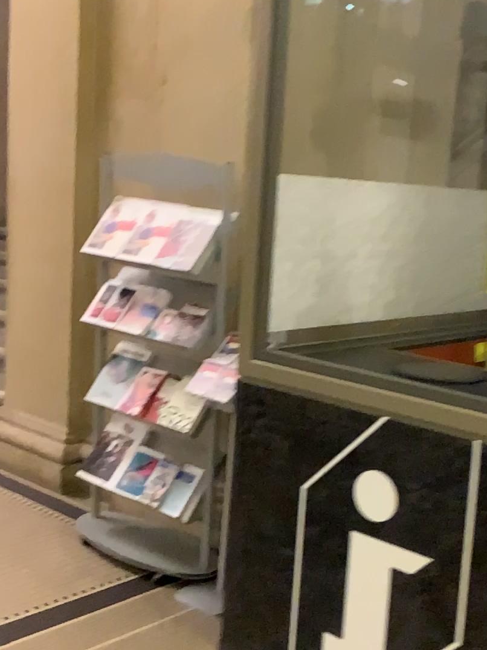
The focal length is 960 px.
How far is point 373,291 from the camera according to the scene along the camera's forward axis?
11.4 ft

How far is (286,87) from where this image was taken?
3.74 meters

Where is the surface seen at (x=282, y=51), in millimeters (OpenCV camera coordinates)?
(117, -815, 2879)

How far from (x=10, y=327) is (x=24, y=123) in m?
0.99

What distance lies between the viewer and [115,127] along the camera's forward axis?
448cm

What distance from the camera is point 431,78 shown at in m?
3.79

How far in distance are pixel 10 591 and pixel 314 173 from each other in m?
1.94

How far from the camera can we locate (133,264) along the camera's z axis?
374 centimetres

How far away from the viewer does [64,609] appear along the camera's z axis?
338 cm

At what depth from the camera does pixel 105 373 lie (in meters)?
3.93

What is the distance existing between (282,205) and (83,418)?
193 centimetres

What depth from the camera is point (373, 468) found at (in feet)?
8.80

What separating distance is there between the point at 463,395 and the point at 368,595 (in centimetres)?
65

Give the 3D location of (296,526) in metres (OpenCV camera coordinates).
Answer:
(0.16, 0.61, 2.88)

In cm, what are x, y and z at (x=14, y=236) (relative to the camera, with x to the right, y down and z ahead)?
(-110, -42, 473)

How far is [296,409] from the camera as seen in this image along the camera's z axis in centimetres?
289
